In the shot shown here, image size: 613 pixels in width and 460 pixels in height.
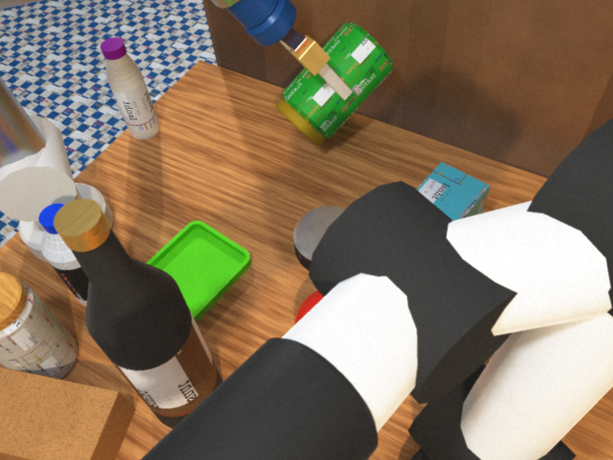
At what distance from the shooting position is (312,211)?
690 mm

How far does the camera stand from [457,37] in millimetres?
718

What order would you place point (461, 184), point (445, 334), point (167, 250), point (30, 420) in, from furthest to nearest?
point (167, 250), point (461, 184), point (30, 420), point (445, 334)

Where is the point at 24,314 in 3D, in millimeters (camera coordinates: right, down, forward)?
(-263, 79, 534)

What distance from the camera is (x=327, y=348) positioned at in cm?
22.3

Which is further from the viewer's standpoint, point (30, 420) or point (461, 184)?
point (461, 184)

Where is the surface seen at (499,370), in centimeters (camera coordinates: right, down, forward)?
(10.5, 7.6, 31.3)

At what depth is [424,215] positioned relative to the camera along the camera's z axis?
26.1 cm

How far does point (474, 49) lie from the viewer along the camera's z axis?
0.719m

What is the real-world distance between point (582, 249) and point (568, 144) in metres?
0.583

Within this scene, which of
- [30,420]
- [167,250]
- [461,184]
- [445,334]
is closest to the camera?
[445,334]

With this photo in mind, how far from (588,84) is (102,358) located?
63.6 centimetres

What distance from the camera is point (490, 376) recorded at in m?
0.324

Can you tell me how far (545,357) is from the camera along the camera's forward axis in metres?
0.277

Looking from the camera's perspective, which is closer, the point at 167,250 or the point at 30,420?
the point at 30,420

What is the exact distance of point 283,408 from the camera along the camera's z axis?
0.203 metres

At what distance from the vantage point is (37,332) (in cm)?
55.4

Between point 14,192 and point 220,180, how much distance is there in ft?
0.850

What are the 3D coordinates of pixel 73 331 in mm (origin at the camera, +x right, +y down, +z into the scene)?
(-266, 116, 654)

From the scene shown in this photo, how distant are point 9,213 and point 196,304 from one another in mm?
227

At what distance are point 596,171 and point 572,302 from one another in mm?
53

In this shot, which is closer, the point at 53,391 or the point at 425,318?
the point at 425,318

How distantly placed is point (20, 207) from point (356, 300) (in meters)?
0.514
